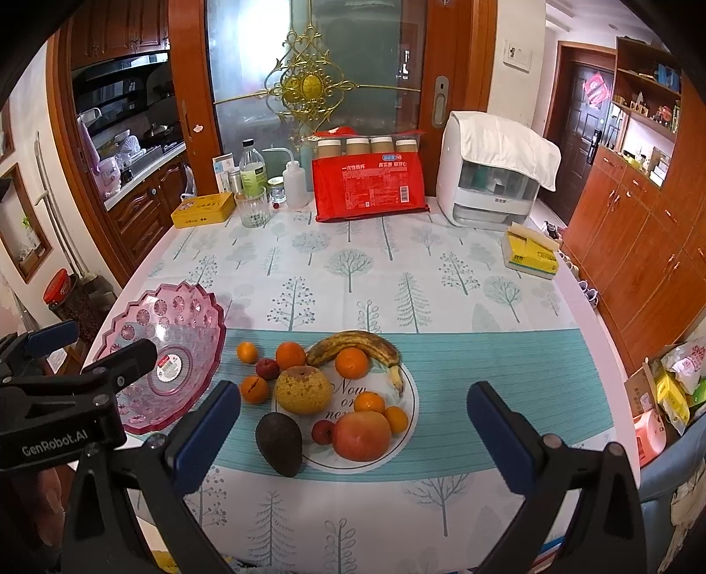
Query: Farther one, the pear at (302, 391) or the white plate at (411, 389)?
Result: the white plate
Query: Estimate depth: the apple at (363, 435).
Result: 26.6 centimetres
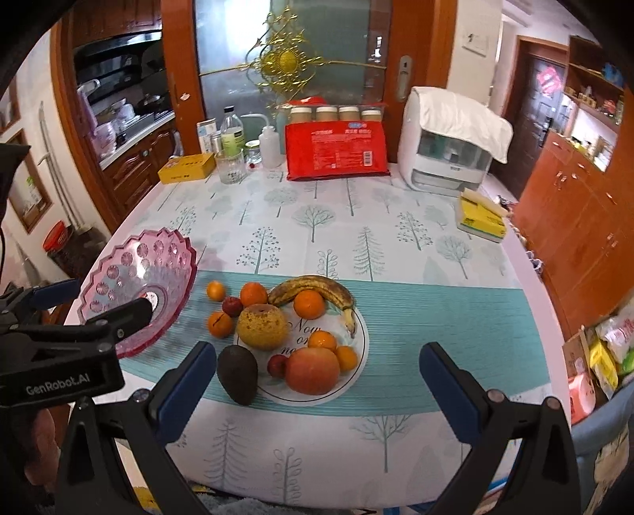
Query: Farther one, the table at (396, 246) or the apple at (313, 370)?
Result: the table
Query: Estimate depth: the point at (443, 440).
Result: 25.0 centimetres
